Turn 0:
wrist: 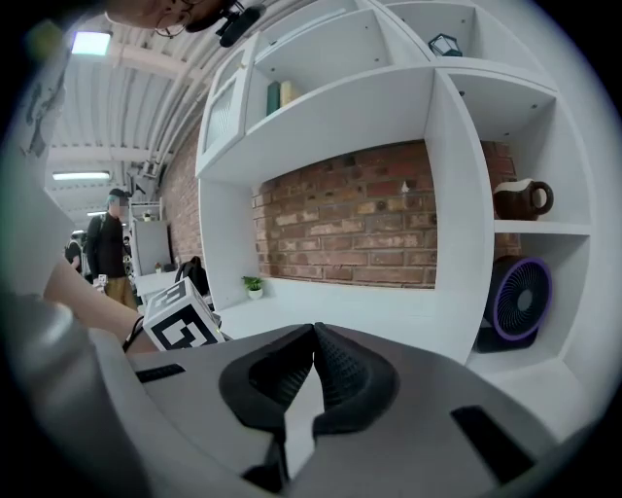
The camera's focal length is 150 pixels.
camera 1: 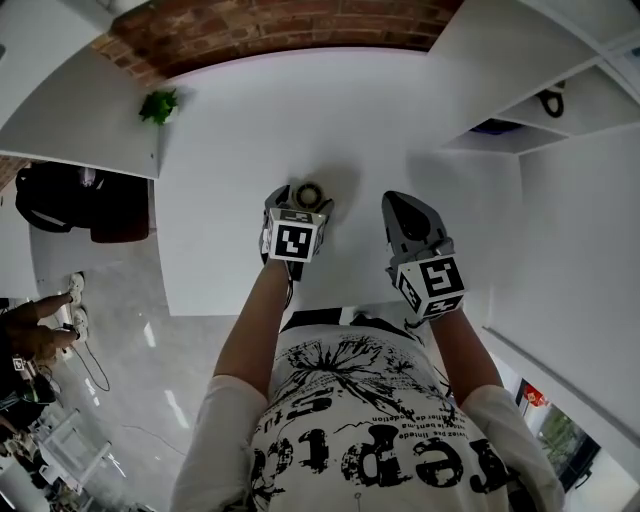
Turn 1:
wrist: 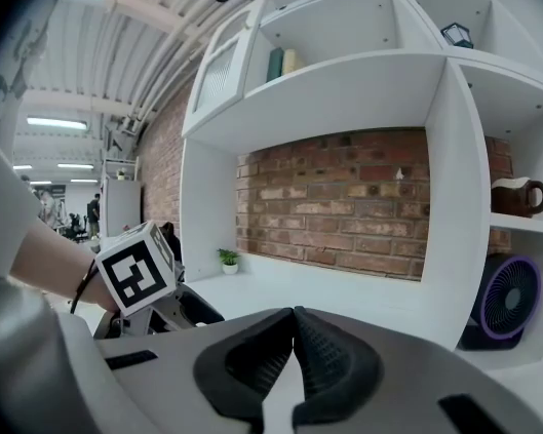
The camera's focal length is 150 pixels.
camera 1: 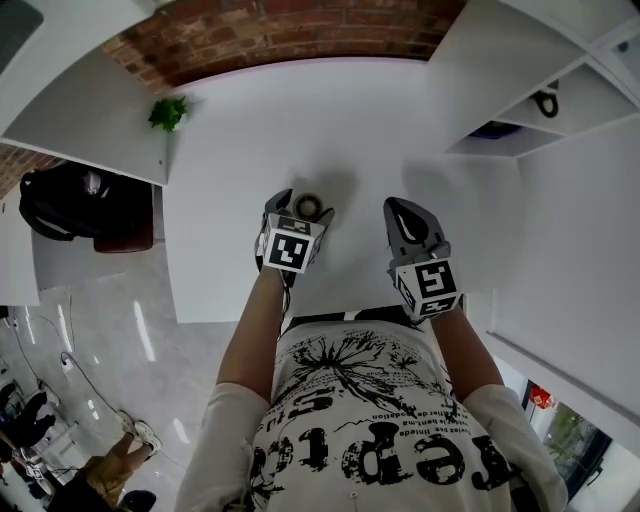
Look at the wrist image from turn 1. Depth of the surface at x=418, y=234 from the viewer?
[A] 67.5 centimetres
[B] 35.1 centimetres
B
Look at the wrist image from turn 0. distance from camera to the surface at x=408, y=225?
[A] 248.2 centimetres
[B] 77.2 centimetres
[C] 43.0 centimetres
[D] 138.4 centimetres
C
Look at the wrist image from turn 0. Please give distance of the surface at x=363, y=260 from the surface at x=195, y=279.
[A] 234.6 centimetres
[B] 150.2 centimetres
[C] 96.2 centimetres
C
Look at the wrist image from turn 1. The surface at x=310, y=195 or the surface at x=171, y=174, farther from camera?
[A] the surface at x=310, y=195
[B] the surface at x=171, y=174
B
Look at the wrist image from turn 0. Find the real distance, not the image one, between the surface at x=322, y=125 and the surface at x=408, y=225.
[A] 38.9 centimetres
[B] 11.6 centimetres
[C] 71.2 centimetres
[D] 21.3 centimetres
A
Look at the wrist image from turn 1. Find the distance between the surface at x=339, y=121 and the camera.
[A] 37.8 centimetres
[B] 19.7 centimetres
A
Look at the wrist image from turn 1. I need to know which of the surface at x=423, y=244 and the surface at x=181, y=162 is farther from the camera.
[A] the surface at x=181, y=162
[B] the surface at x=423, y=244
A
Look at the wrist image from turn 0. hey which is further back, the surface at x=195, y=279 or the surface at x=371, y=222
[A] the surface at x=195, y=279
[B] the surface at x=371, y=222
A
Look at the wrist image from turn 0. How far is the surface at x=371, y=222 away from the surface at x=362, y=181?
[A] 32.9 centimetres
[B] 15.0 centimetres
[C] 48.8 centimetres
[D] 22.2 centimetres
B
